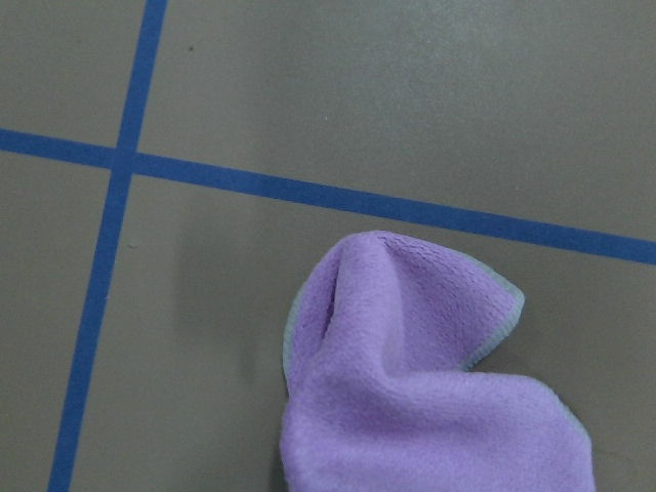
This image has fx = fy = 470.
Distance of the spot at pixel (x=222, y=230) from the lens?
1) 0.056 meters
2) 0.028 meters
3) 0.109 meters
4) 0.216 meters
4
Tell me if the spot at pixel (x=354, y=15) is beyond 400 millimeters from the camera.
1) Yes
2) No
2
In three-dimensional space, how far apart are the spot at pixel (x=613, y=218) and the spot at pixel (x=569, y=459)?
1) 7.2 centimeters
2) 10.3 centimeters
2
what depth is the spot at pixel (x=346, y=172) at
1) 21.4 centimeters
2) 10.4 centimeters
1
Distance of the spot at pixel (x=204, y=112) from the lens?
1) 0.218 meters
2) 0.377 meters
1
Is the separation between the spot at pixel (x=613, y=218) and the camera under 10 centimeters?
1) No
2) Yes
1
